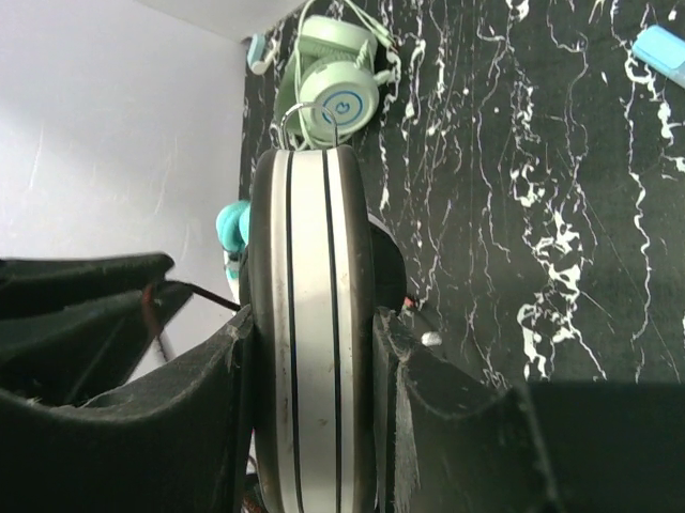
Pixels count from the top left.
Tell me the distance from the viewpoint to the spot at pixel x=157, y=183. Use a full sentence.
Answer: From the look of it, the spot at pixel x=157, y=183 is 814 millimeters from the camera.
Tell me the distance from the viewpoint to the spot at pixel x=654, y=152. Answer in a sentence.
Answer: The distance between the camera and the spot at pixel x=654, y=152 comes out to 364 millimeters.
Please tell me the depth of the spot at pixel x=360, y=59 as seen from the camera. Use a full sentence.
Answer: From the viewpoint of this photo, the spot at pixel x=360, y=59 is 547 millimeters away.
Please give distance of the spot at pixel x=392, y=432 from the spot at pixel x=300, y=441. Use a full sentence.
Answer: The distance separating the spot at pixel x=392, y=432 and the spot at pixel x=300, y=441 is roughly 52 millimeters.
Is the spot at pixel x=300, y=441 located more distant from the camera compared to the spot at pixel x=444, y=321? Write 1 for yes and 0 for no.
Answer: 0
